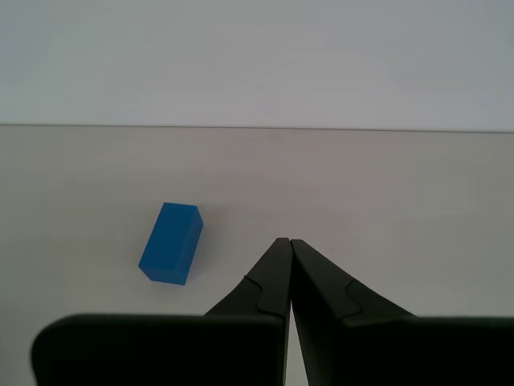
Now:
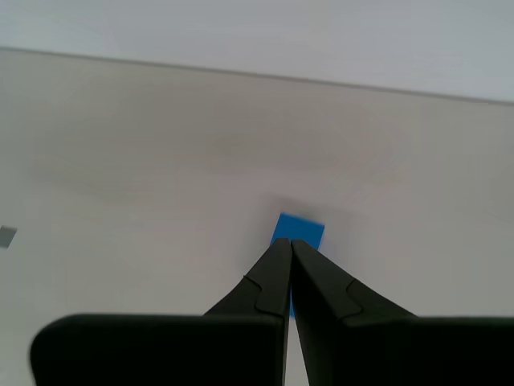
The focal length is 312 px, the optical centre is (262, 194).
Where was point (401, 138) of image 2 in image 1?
[257, 156]
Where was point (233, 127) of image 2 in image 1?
[132, 161]
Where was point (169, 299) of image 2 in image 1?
[69, 295]
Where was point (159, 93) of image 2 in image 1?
[71, 144]
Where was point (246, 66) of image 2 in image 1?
[143, 119]
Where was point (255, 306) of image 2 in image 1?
on the gripper
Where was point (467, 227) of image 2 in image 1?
[305, 205]
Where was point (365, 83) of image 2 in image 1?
[229, 124]
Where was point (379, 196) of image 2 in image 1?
[243, 194]
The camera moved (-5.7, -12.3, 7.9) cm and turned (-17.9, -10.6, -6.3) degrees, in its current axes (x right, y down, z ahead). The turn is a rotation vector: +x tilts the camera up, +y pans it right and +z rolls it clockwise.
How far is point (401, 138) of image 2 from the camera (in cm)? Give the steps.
In image 1: (257, 156)
Lens distortion: small
Corrected for the turn = (257, 156) rotated by (17.9, 10.6, 6.3) degrees = (328, 51)
Parallax in y = 51 - 138 = -87 px
Pixels from centre = 51 - 194 = -143 px
Depth = (focal length * move down - pixels from centre * move ahead) / parallax = (312 * (-12.3) - (-143) * 7.9) / (-87) = (-3837.6 - (-1129.7)) / (-87) = -2707.9 / (-87) = 31.1 cm
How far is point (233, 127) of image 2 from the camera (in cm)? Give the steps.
In image 1: (132, 161)
Lens distortion: small
Corrected for the turn = (132, 161) rotated by (17.9, 10.6, 6.3) degrees = (197, 49)
Parallax in y = 49 - 127 = -78 px
Pixels from centre = 49 - 194 = -145 px
Depth = (focal length * move down - pixels from centre * move ahead) / parallax = (312 * (-12.3) - (-145) * 7.9) / (-78) = (-3837.6 - (-1145.5)) / (-78) = -2692.1 / (-78) = 34.5 cm
